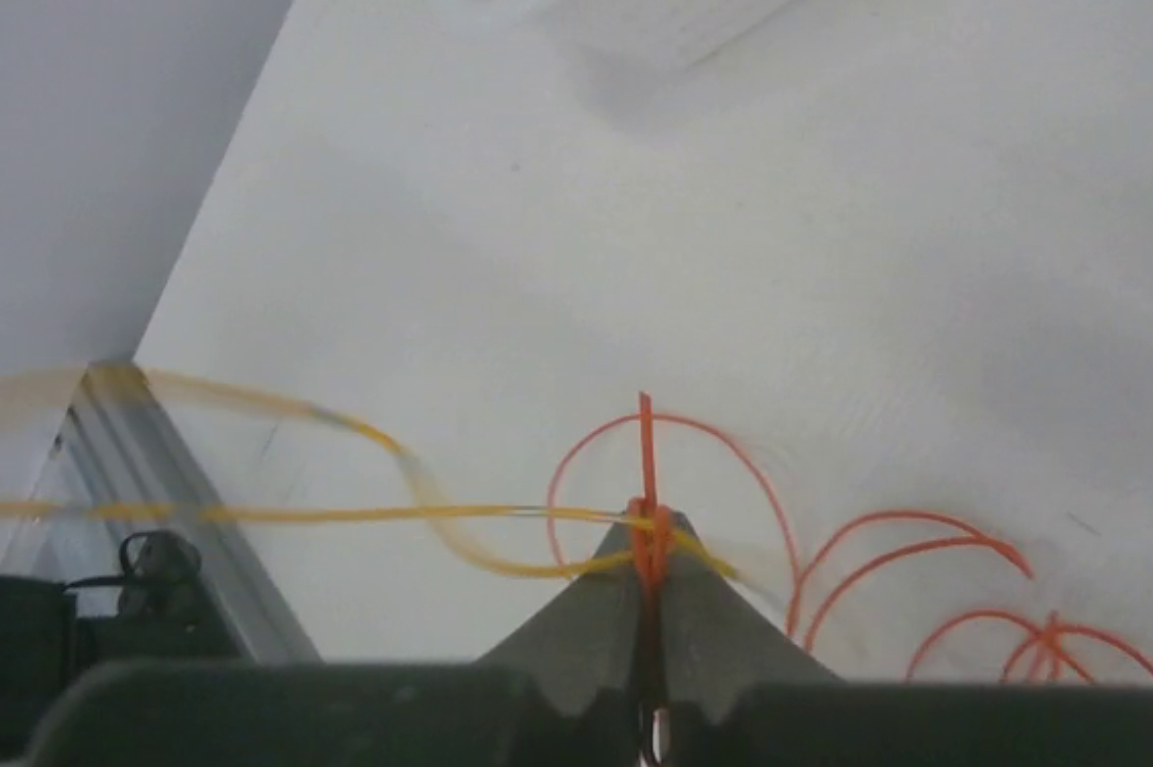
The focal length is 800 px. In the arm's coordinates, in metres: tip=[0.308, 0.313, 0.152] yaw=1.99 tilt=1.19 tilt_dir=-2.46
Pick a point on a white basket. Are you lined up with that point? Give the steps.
White basket: at (656, 7)
Spot straight below the gripper: (892, 563)
Error right in the image ≈ -0.054 m
Error up in the image ≈ 0.198 m
Image right, in the arm's axes = (cos(yaw), sin(yaw)) = (cos(1.99), sin(1.99)) = (-0.407, 0.913)
Image up, in the arm's axes = (-sin(yaw), cos(yaw)) = (-0.913, -0.407)
Move = error right × image right + error up × image up = -0.054 × (-0.407, 0.913) + 0.198 × (-0.913, -0.407) = (-0.159, -0.130) m
Target = tip + move = (0.308, 0.313) + (-0.159, -0.130) = (0.149, 0.183) m
Distance to move = √((-0.159)² + (-0.130)²) = 0.205 m
Lined up (within 0.02 m)? 0.205 ≥ 0.02, so no
